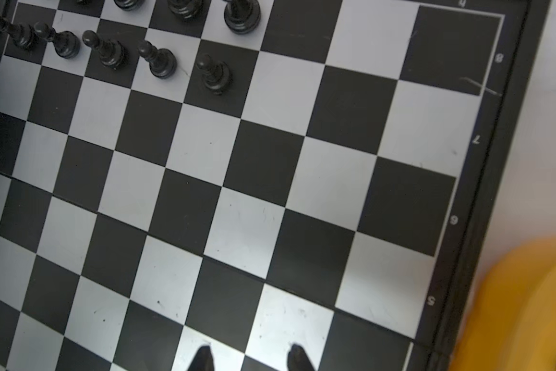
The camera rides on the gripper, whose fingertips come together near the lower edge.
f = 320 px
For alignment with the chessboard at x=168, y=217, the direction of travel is left.
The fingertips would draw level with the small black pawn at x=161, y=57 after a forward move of 12.5 cm.
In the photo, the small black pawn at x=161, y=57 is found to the left of the gripper.
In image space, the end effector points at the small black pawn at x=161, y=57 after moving up.
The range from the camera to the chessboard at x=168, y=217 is 18.1 cm.
